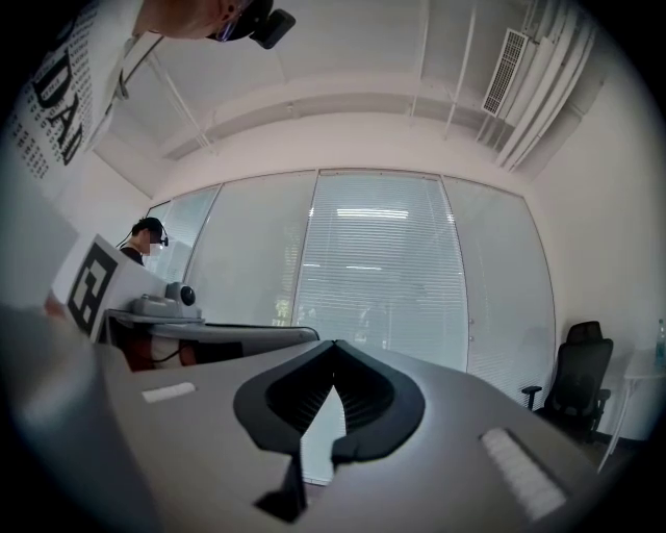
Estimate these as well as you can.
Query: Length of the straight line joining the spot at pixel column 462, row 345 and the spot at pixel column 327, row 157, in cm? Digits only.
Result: 180.9
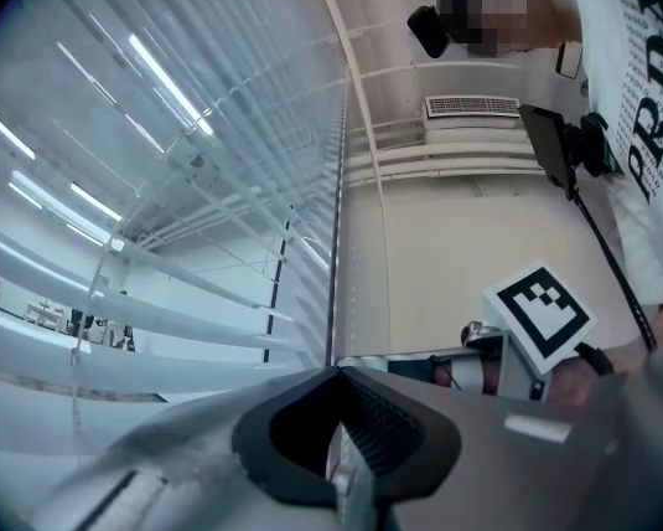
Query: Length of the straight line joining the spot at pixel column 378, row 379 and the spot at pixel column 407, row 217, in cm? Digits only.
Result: 185.9
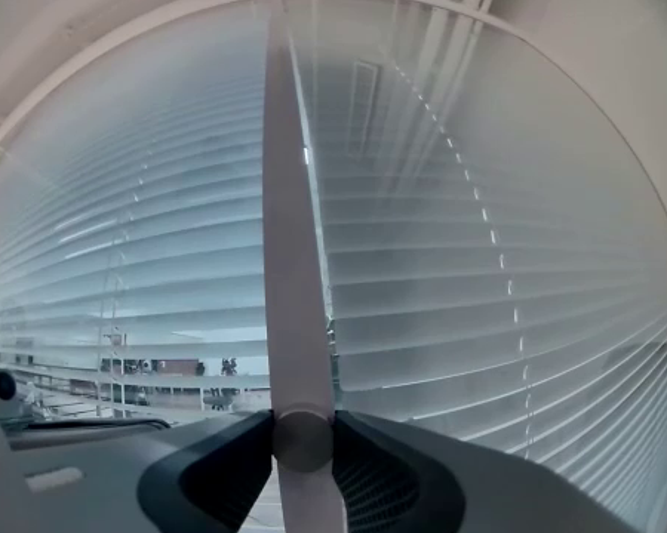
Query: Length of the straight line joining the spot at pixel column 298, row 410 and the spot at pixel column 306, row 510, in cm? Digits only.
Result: 5.9
